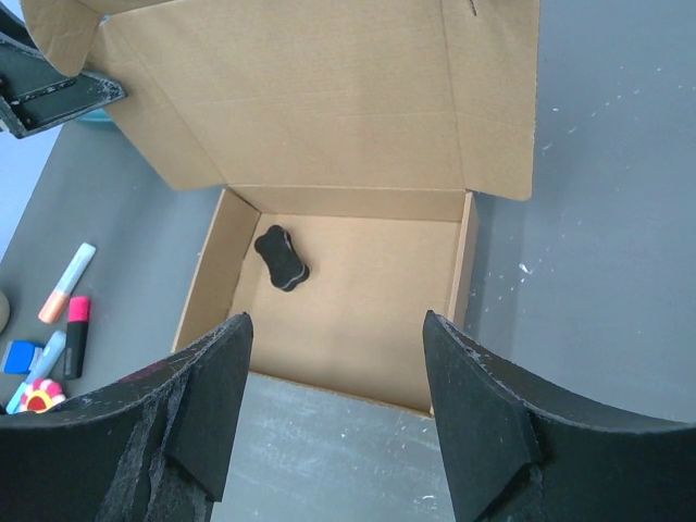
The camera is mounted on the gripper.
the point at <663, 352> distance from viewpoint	12.4 in.
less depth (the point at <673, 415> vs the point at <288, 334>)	The point at <673, 415>.
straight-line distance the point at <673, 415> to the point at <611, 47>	13.3 in.
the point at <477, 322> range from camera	14.7 in.
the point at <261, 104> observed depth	13.3 in.
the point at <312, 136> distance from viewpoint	13.9 in.
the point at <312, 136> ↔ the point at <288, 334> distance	7.9 in.
